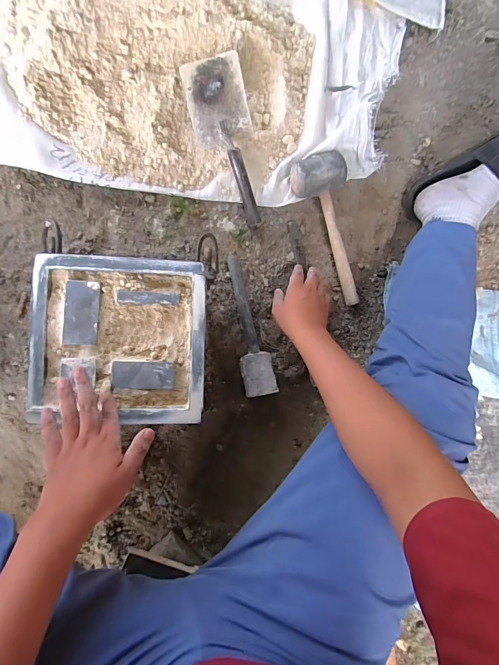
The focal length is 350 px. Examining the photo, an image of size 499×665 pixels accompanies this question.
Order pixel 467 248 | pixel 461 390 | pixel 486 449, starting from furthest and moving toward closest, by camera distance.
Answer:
pixel 486 449
pixel 467 248
pixel 461 390

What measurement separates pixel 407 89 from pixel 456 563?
33.77 inches

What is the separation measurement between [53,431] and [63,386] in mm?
55

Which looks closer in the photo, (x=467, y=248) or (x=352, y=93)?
(x=467, y=248)

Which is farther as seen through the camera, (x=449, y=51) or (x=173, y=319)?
(x=449, y=51)

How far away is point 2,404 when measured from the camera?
0.60 meters

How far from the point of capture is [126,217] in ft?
2.10

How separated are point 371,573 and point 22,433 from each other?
1.889 feet

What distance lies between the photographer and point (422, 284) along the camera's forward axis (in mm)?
589

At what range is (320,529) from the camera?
410mm

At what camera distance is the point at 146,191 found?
0.64 m

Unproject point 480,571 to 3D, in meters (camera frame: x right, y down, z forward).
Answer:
(0.167, 0.173, 0.250)

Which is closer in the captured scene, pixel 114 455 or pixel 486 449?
pixel 114 455

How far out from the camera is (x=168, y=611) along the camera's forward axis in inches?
15.24

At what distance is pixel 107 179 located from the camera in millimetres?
627

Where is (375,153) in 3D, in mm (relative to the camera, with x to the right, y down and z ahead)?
(249, -355, 686)

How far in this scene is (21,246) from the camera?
2.004 ft

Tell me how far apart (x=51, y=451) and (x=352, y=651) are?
40.8 centimetres

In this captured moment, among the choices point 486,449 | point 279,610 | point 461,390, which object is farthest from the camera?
point 486,449

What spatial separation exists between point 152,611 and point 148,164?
0.67 metres

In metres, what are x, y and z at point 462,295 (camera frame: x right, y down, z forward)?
(0.345, -0.060, 0.561)

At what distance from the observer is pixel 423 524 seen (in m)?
0.30

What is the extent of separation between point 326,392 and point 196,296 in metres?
0.23
